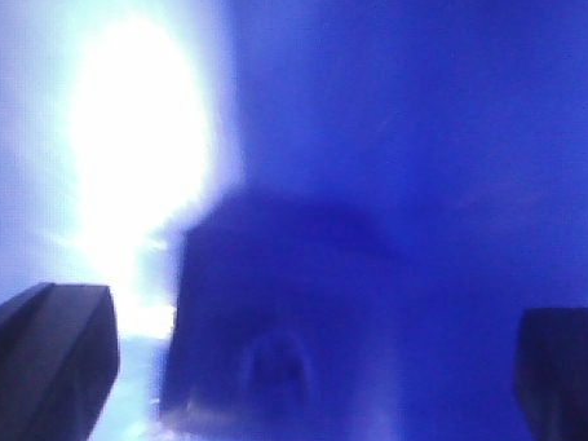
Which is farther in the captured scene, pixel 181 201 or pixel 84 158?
pixel 181 201

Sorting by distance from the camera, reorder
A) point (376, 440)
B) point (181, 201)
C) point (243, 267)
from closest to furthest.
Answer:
point (243, 267), point (376, 440), point (181, 201)

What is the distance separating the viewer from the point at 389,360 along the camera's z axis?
7.38 inches

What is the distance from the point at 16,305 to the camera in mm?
103

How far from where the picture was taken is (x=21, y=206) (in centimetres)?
19.8

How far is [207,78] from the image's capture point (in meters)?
0.189

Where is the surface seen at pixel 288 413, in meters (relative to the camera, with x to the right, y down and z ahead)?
(-0.001, 0.037, 0.127)

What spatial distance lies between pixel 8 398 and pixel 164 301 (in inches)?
3.56

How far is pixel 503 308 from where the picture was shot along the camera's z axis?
0.732 ft

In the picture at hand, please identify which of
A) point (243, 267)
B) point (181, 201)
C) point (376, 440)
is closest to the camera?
point (243, 267)

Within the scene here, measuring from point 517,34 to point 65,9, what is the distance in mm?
137

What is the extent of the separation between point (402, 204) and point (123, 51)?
0.339 feet

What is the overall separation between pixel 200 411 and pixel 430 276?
4.44 inches

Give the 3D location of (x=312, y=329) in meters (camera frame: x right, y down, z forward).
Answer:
(0.004, 0.021, 0.128)

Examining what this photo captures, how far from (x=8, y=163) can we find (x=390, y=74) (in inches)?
4.72

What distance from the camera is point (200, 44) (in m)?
0.189

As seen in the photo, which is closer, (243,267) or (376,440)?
(243,267)

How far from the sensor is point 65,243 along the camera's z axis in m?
0.194

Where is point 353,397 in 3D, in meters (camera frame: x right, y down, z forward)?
(0.012, 0.036, 0.131)

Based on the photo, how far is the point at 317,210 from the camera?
209mm

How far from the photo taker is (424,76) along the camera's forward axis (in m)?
0.196

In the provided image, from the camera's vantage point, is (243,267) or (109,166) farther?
(109,166)

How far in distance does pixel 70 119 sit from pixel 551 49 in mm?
148
